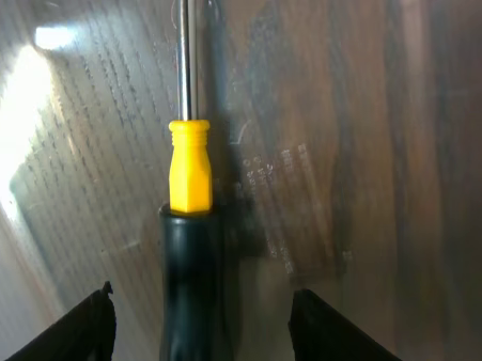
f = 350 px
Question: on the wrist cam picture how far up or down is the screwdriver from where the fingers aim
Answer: down: 1.0 centimetres

